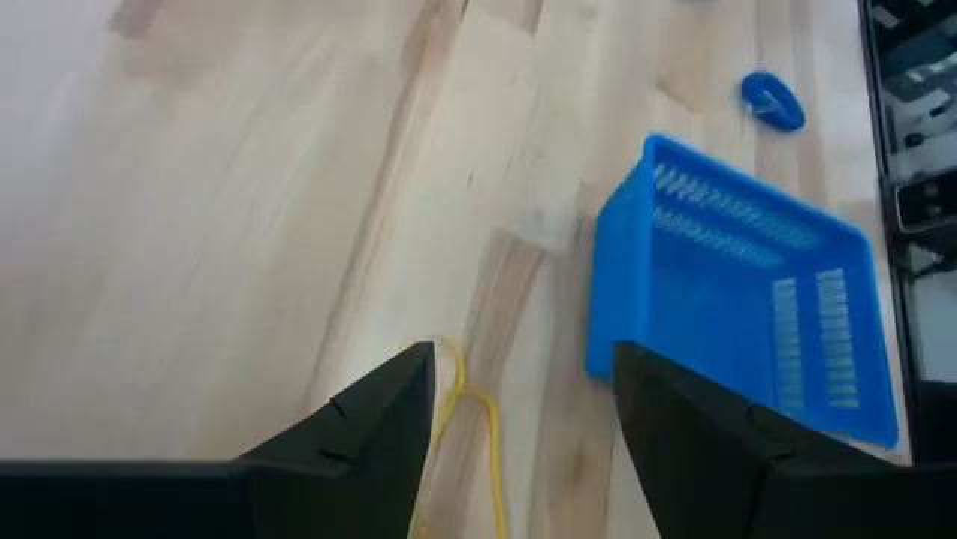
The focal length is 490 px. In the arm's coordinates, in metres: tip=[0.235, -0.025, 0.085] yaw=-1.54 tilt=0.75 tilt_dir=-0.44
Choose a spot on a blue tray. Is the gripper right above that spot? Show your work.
Blue tray: pixel (742, 306)
Going straight down, the gripper lands at: (418, 388)
Error right in the image ≈ 0.191 m
Error up in the image ≈ 0.052 m
Image right, in the arm's axes = (cos(yaw), sin(yaw)) = (cos(-1.54), sin(-1.54)) = (0.031, -1.000)
Image up, in the arm's axes = (-sin(yaw), cos(yaw)) = (1.000, 0.031)
Move = error right × image right + error up × image up = 0.191 × (0.031, -1.000) + 0.052 × (1.000, 0.031) = (0.058, -0.189) m
Target = tip + move = (0.235, -0.025) + (0.058, -0.189) = (0.293, -0.214) m
Distance to move = √(0.058² + (-0.189)²) = 0.198 m
Lined up (within 0.02 m)? 0.198 ≥ 0.02, so no
